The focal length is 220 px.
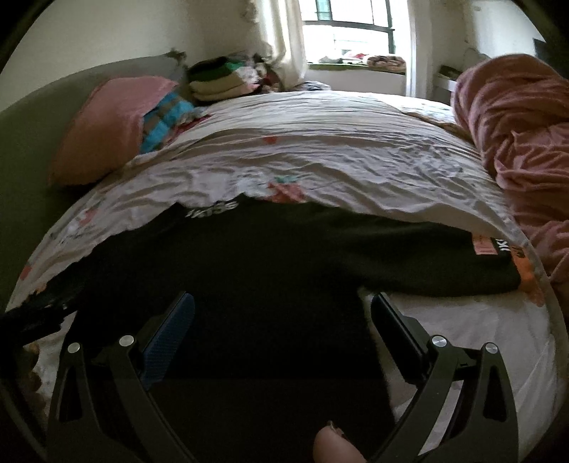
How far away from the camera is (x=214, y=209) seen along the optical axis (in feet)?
1.189

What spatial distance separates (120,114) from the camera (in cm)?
52.3

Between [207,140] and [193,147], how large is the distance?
5.3 cm

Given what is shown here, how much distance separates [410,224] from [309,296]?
192 millimetres

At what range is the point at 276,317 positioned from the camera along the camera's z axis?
211 mm

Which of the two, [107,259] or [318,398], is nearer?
[318,398]

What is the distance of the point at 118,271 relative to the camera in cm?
27.3

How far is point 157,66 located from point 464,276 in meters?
1.881

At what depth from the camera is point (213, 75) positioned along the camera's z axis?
4.413ft

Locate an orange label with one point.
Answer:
(485, 245)

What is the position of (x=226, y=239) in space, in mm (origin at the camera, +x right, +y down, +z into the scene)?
(-81, 8, 308)

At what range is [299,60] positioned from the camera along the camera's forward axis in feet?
5.937

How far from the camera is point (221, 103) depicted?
4.516 ft

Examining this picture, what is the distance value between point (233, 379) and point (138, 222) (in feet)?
1.240

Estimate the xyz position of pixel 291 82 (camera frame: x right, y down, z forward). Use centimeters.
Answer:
(8.8, -167.2, 200.6)

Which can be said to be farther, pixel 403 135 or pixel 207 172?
pixel 403 135

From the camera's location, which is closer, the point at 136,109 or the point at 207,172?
the point at 207,172

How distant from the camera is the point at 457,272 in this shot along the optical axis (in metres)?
0.211

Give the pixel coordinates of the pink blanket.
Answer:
[519, 142]
